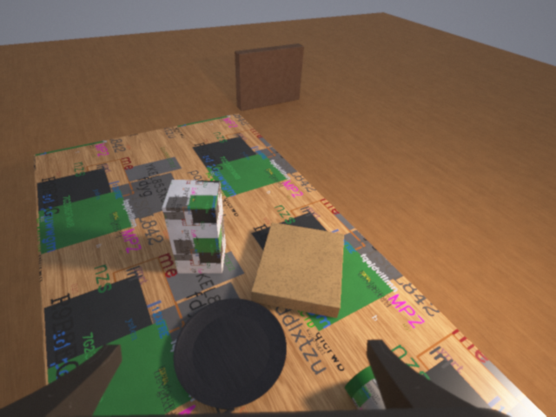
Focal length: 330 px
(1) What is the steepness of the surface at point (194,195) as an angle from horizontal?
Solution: around 0 degrees
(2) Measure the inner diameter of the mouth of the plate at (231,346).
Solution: around 0.155 m
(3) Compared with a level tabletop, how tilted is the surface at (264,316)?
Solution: around 20 degrees
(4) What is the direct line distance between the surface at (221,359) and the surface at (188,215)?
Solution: around 0.209 m
